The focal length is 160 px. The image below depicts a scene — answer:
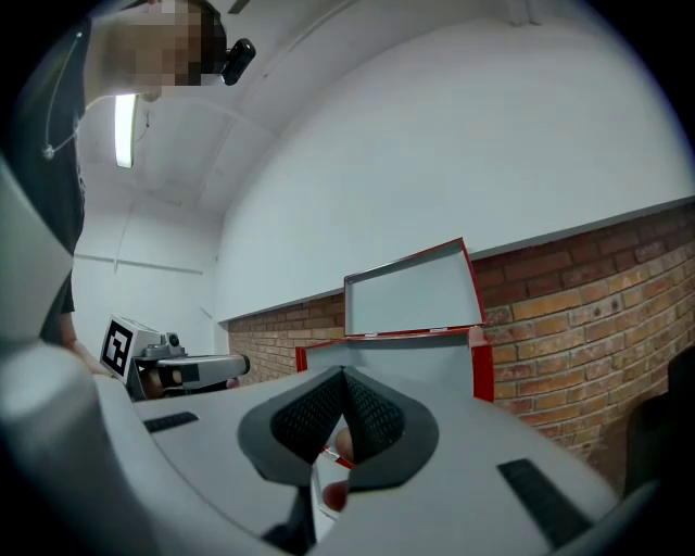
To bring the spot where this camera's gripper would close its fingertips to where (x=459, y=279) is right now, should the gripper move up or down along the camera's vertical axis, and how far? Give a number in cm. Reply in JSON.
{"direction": "up", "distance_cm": 5.3}

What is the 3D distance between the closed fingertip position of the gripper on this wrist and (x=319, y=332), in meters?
0.758

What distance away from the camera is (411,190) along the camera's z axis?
0.454 m

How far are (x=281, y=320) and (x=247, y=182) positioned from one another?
173.0 centimetres

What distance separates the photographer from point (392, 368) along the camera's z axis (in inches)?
13.93

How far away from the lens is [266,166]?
1297 millimetres

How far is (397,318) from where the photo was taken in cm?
40.9

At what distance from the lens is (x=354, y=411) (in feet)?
0.291

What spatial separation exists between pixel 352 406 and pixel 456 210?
18.85 inches

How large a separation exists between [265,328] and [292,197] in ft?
3.196

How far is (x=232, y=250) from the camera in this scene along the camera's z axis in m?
1.529

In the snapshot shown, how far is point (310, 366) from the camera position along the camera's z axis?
12.25 inches

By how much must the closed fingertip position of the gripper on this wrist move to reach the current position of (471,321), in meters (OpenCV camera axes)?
(0.273, 0.037, 0.190)

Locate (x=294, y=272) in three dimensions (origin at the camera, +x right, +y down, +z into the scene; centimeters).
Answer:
(-25.3, -3.7, 77.1)

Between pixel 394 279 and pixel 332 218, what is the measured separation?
14.96 inches

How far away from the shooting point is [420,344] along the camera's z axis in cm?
33.3

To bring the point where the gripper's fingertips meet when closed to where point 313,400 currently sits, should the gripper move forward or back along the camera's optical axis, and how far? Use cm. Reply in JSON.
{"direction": "back", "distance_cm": 3.1}

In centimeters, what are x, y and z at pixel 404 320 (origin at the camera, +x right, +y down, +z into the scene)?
(14.5, 10.5, 39.8)

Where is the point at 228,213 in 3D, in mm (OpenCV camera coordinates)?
(-1735, -971, 2001)

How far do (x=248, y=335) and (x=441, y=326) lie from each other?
64.34 inches

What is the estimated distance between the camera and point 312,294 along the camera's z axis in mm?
673

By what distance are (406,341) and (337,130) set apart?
3.466 ft

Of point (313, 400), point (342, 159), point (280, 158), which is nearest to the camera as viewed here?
point (313, 400)

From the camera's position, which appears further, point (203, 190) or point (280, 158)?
point (203, 190)

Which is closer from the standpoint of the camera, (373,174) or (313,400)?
(313,400)

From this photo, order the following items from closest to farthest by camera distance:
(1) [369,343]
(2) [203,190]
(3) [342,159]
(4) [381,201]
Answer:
(1) [369,343], (4) [381,201], (3) [342,159], (2) [203,190]

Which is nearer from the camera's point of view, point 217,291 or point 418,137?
point 418,137
